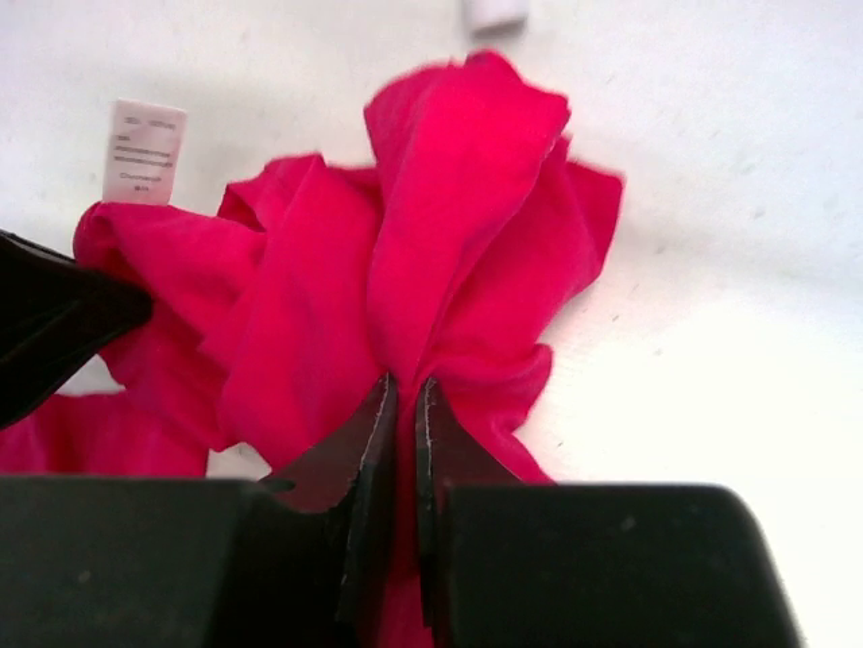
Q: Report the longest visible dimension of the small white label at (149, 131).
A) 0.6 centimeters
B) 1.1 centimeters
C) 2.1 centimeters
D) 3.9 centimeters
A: D
